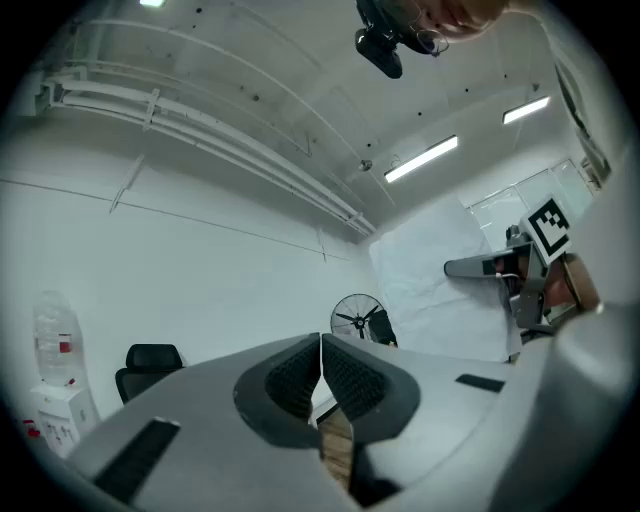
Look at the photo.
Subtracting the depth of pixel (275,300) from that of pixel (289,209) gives 0.73 metres.
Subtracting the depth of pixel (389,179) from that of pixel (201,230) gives -0.88 metres.
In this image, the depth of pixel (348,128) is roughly 2.03 metres.
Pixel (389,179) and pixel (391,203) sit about 1.15 metres from each other.
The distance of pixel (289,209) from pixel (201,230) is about 1.31 metres.
